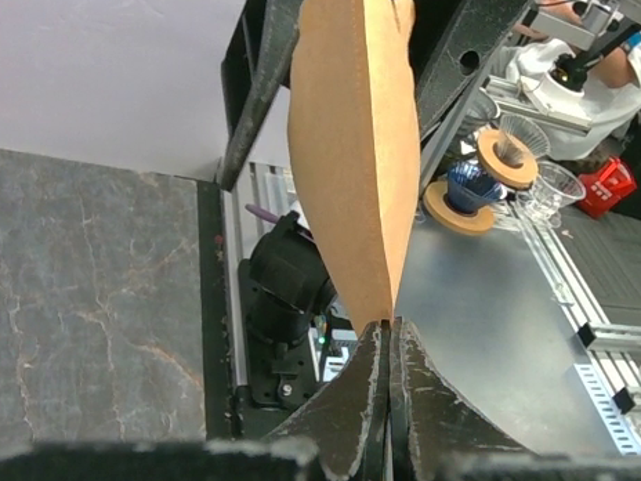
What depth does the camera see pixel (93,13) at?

roughly 28 in

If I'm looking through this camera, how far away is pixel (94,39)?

roughly 29 in

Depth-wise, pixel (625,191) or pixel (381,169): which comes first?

pixel (381,169)

